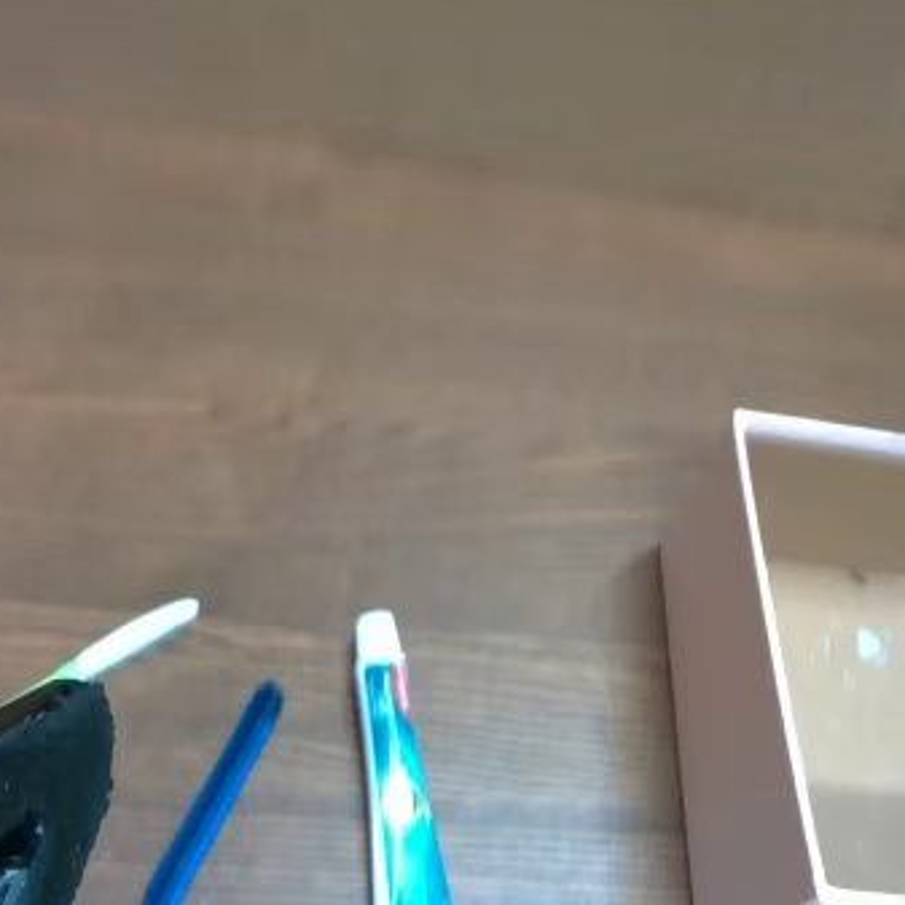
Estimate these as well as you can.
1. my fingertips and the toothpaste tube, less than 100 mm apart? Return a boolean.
false
